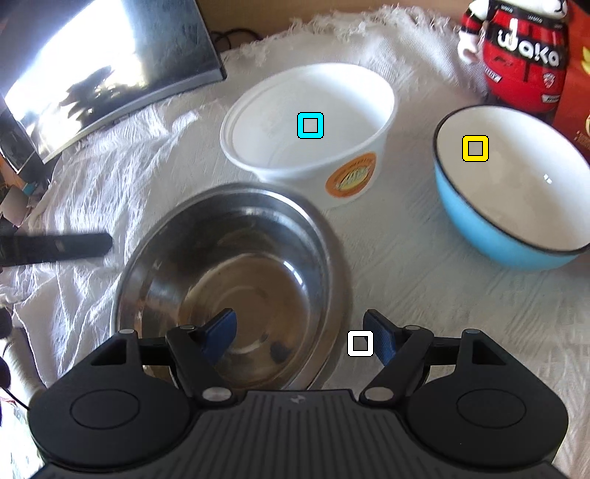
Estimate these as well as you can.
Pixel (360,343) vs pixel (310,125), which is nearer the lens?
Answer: Should be pixel (360,343).
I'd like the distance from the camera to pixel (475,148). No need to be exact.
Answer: Estimated at 7 inches.
